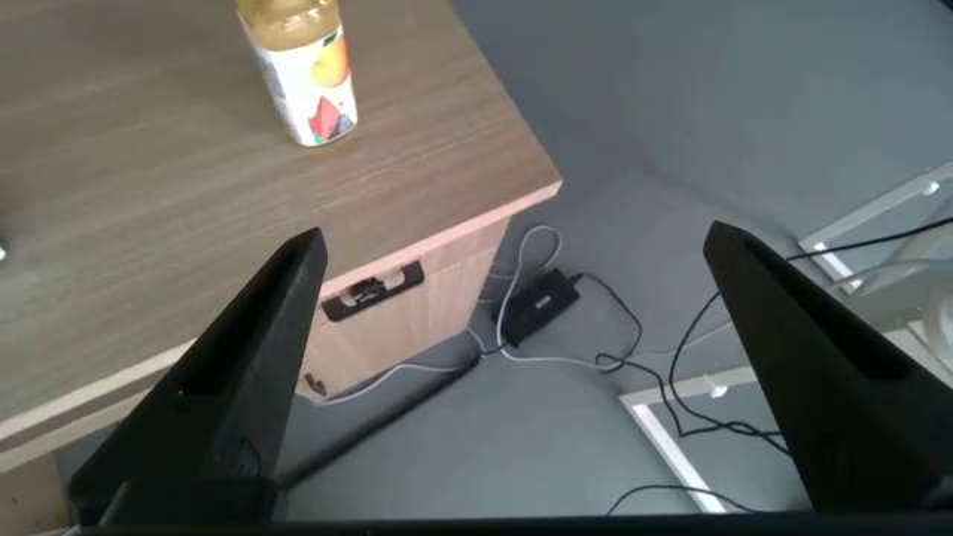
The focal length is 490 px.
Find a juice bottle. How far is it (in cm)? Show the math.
Location: (303, 67)
Endpoints: (264, 76), (348, 58)
Size in the image = sqrt((348 - 264)^2 + (76 - 58)^2) = 86 px
Actual size ≈ 6.1 cm
Distance = focal length * actual size / size in the image = 490 * 6.1 / 86 = 34.8 cm
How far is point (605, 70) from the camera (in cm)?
155.0
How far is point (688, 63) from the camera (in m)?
1.609
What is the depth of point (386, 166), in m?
0.436
